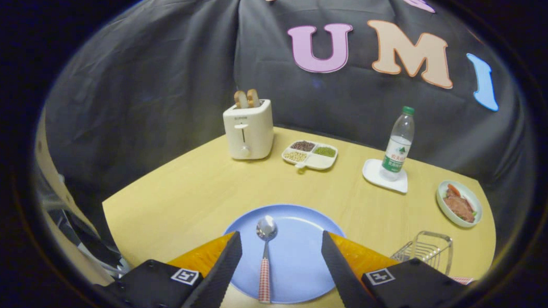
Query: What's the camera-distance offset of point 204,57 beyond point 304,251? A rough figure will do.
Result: ~44 centimeters.
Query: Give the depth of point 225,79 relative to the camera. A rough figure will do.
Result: ~81 centimeters.
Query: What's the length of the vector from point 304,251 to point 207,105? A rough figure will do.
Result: ~83 centimeters.
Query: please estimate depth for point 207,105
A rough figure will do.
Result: ~80 centimeters.
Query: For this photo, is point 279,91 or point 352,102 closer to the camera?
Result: Point 352,102.
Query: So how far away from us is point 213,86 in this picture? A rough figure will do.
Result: ~78 centimeters.
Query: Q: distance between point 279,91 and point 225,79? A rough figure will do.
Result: ~31 centimeters.
